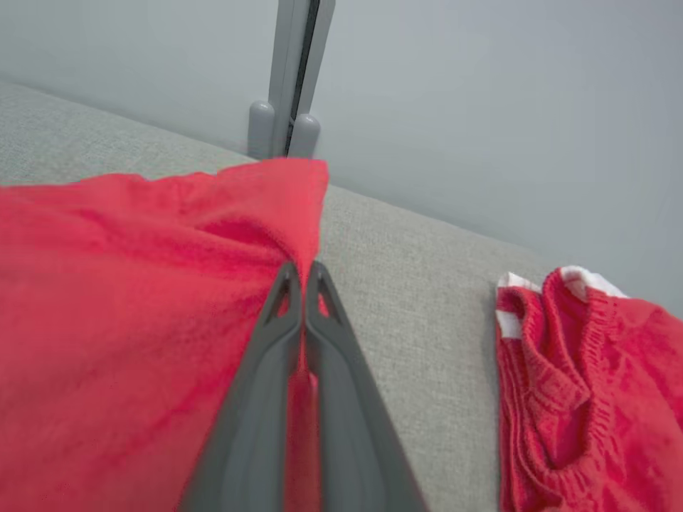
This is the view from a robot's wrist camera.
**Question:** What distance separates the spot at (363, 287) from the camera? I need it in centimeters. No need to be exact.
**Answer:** 22

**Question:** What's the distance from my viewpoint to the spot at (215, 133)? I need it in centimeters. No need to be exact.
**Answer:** 54

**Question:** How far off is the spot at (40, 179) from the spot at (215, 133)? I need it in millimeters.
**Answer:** 374

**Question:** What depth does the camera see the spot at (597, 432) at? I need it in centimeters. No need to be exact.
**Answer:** 17

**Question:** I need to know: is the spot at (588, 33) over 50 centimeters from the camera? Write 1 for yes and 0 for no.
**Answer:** 0

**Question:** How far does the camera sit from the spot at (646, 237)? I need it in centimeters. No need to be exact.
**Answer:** 54

